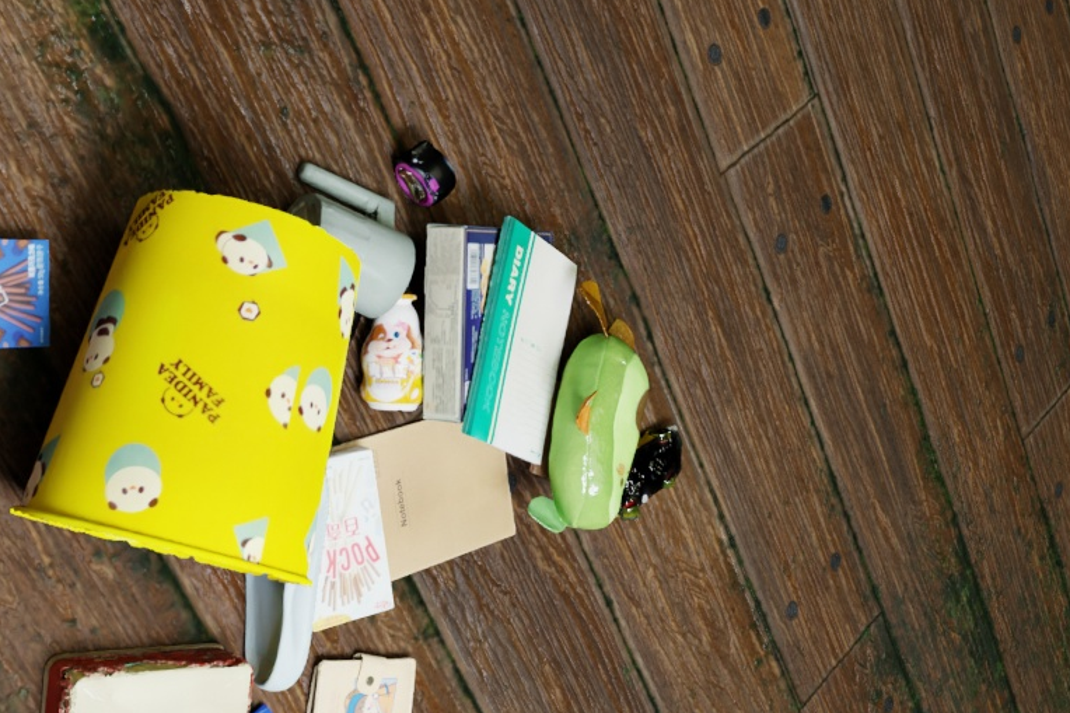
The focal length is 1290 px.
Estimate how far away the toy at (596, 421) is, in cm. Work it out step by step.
Edge pixels: (596, 283), (541, 525)
Real span ≈ 24.7 cm
Span in the image = sqrt((596 - 541)^2 + (525 - 283)^2) = 248 px
Depth = focal length * real span / span in the image = 1290 * 24.7 / 248 = 128.5 cm
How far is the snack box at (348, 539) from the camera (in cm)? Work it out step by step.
Edge pixels: (364, 447), (350, 622)
Real span ≈ 16.2 cm
Span in the image = sqrt((364 - 350)^2 + (622 - 447)^2) = 176 px
Depth = focal length * real span / span in the image = 1290 * 16.2 / 176 = 118.7 cm
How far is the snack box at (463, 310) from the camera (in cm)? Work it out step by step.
Edge pixels: (463, 226), (445, 421)
Real span ≈ 18.9 cm
Span in the image = sqrt((463 - 445)^2 + (421 - 226)^2) = 196 px
Depth = focal length * real span / span in the image = 1290 * 18.9 / 196 = 124.4 cm
